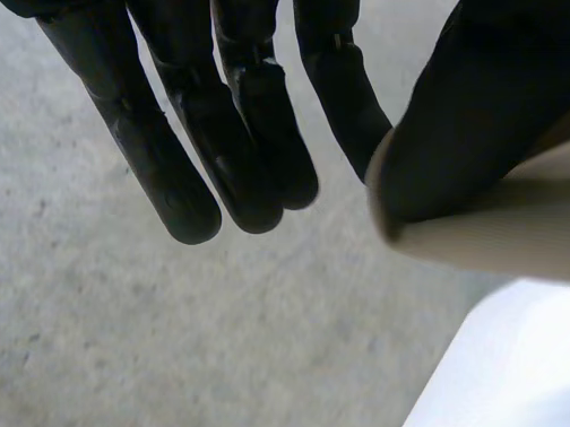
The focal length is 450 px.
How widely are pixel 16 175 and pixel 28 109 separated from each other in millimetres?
121

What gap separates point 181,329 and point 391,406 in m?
0.329

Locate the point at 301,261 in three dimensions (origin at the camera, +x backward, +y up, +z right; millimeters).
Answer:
(-719, -78, 27)

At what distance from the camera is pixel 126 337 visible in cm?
55.8

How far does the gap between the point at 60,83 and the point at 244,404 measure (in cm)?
56.9

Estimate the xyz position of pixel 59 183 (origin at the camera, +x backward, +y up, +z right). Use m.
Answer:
(-0.636, 0.041, -0.313)

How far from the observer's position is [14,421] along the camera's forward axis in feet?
1.545

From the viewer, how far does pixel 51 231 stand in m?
0.596

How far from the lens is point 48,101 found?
70.1 cm

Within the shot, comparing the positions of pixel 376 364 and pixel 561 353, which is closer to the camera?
pixel 561 353

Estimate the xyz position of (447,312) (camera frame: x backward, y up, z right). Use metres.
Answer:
(-0.781, -0.179, 0.294)

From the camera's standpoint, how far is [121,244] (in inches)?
24.46

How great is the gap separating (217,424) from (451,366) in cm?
36.1

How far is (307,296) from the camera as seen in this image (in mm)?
688

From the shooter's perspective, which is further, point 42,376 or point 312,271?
point 312,271

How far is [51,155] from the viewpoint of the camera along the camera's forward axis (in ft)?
2.146

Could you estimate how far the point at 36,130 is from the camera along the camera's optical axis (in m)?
0.668

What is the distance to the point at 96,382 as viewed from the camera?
51.9 cm

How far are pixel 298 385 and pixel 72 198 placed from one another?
1.334 ft

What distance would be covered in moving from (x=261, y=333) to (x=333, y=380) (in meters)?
0.124
